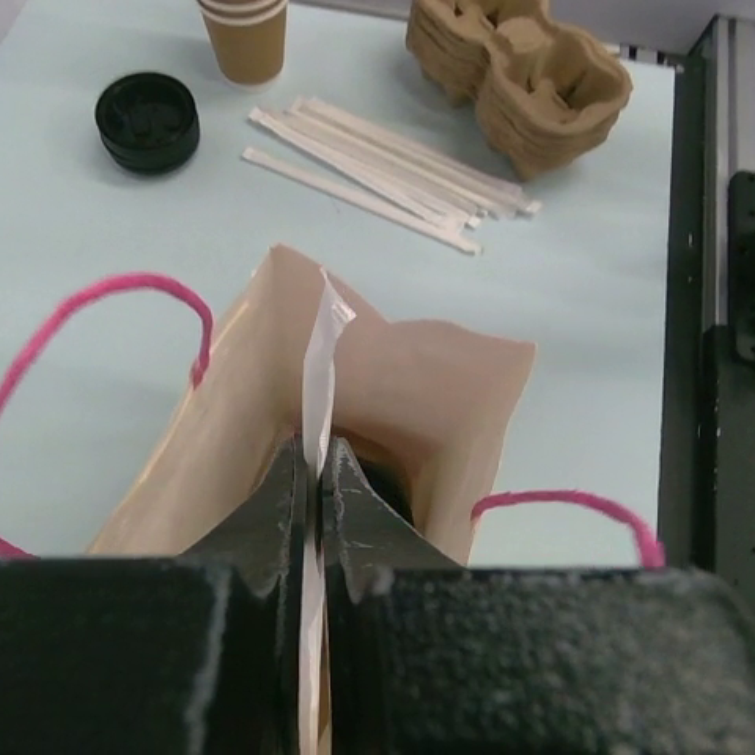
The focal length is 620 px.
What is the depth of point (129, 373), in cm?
50.4
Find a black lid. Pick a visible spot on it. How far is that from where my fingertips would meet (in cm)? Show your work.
Where the fingertips would meet: pixel (313, 447), depth ~ 14.9 cm
Black lid: pixel (145, 114), depth ~ 57.5 cm
Forward = object depth - fingertip depth = 57.5 - 14.9 = 42.6 cm
Right of the fingertips ~ -16.3 cm
Down from the fingertips ~ -26.1 cm
Total distance = sqrt(forward**2 + right**2 + down**2) = sqrt(42.6**2 + (-16.3)**2 + (-26.1)**2) = 52.6 cm
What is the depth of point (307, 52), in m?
0.65
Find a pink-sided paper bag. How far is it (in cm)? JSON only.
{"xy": [428, 389], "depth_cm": 28.9}
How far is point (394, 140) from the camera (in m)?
0.60
